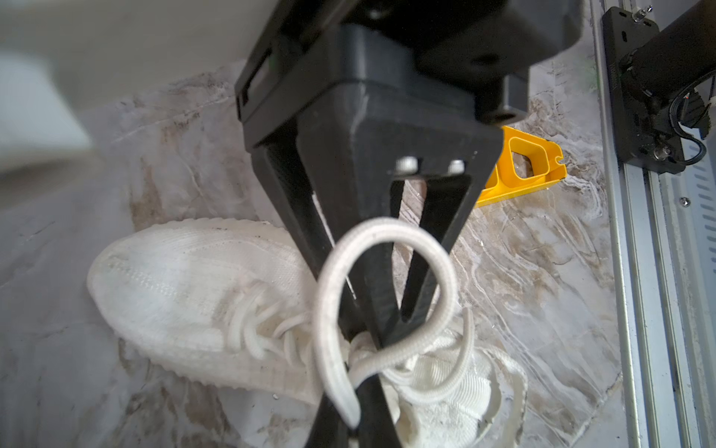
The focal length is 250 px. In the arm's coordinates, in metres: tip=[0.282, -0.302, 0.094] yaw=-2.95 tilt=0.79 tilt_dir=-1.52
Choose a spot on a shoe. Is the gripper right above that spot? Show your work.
Shoe: at (185, 290)
Going straight down, the gripper lands at: (336, 350)
Gap right in the picture ≈ -0.085 m
Gap up in the picture ≈ 0.033 m
Picture right, in the arm's axes = (cos(yaw), sin(yaw)) = (cos(-2.95), sin(-2.95)) = (-0.982, -0.190)
Picture up, in the arm's axes = (-sin(yaw), cos(yaw)) = (0.190, -0.982)
Move = gap right × picture right + gap up × picture up = -0.085 × (-0.982, -0.190) + 0.033 × (0.190, -0.982) = (0.090, -0.016) m
Goal = tip + move = (0.282, -0.302) + (0.090, -0.016) = (0.372, -0.318) m
Length of the move = √(0.090² + (-0.016)²) = 0.091 m
Lined up (within 0.02 m)? 0.091 ≥ 0.02, so no
